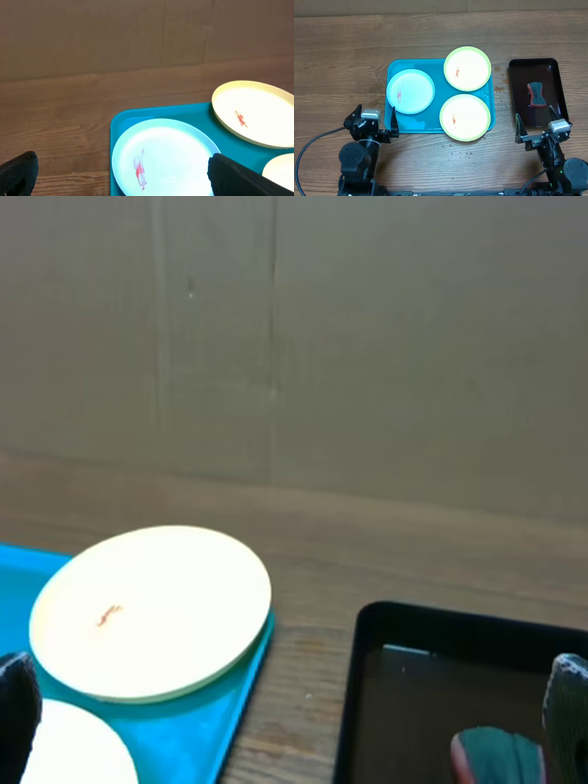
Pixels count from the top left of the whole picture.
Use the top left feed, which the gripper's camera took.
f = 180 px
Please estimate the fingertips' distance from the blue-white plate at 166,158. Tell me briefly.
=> The separation between the fingertips and the blue-white plate at 166,158 measures 24.9 cm.
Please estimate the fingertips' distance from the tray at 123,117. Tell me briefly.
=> The separation between the fingertips and the tray at 123,117 measures 31.4 cm.
